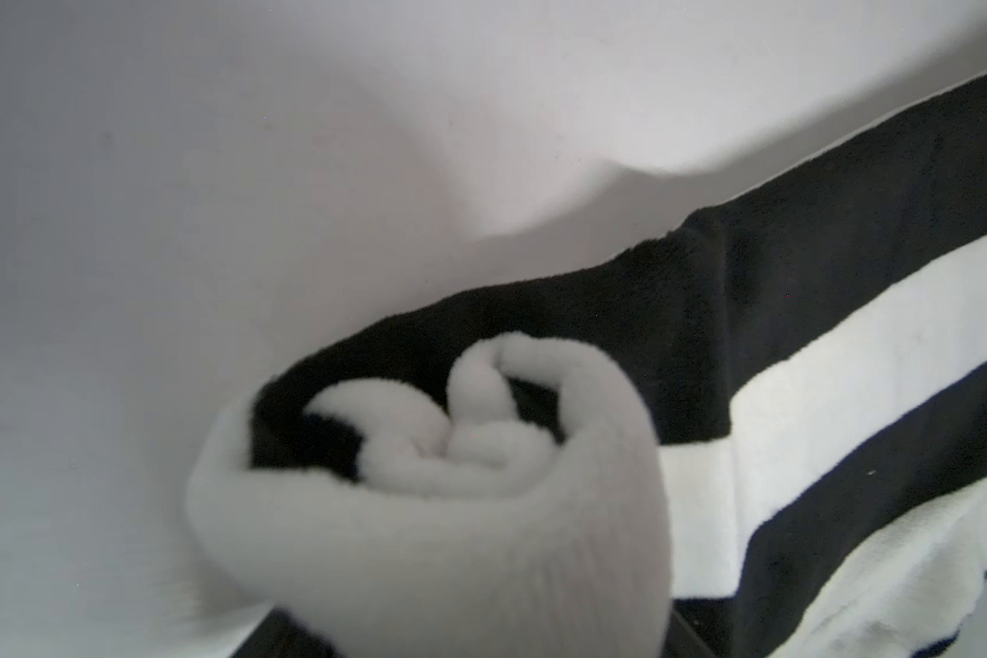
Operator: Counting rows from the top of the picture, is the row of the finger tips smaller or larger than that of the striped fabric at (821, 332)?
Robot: larger
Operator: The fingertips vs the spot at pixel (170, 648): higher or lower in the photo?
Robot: higher
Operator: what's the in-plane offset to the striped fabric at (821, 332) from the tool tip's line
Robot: 12.2 centimetres right, 2.9 centimetres up
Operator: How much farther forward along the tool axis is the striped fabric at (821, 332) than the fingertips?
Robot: 6.3 centimetres
